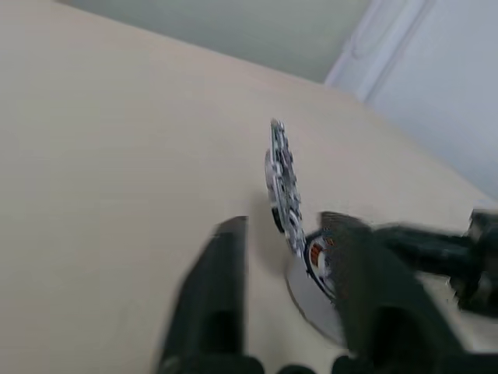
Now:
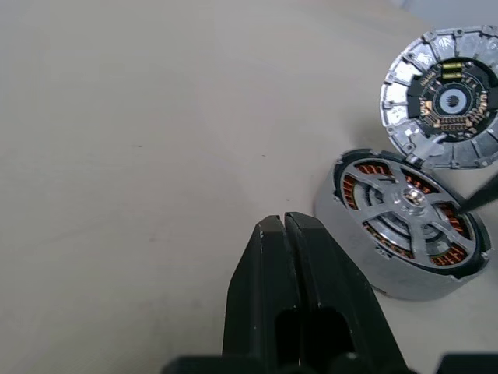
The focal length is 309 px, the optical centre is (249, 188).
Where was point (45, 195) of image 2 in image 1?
[35, 257]
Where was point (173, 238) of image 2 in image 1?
[146, 304]
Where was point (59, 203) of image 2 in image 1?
[47, 265]
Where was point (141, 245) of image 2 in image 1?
[117, 309]
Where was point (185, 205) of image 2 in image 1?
[159, 273]
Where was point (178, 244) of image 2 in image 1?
[150, 309]
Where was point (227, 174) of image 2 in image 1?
[197, 247]
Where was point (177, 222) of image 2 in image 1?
[150, 289]
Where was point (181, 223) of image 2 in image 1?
[154, 290]
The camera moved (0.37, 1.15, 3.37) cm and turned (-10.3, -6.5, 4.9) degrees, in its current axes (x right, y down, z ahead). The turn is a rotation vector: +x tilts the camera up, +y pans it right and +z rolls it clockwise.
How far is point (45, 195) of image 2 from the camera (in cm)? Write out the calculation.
Same point in image 1: (35, 257)
Lens distortion: small
Without the rotation = (35, 257) rotated by (10.3, 6.5, -4.9) degrees = (92, 213)
Shift in x = 92 - 45 = 47 px
Pixels from centre = 92 - 249 = -157 px
Depth = (focal length * move right - pixels from centre * move ahead) / shift = (309 * 0.37 - (-157) * 3.37) / 47 = (114.33 - (-529.09)) / 47 = 643.42 / 47 = 13.7 cm
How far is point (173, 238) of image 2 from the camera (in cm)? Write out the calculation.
Same point in image 1: (146, 304)
Lens distortion: small
Without the rotation = (146, 304) rotated by (10.3, 6.5, -4.9) degrees = (195, 248)
Shift in x = 195 - 173 = 22 px
Pixels from centre = 195 - 249 = -54 px
Depth = (focal length * move right - pixels from centre * move ahead) / shift = (309 * 0.37 - (-54) * 3.37) / 22 = (114.33 - (-181.98)) / 22 = 296.31 / 22 = 13.5 cm
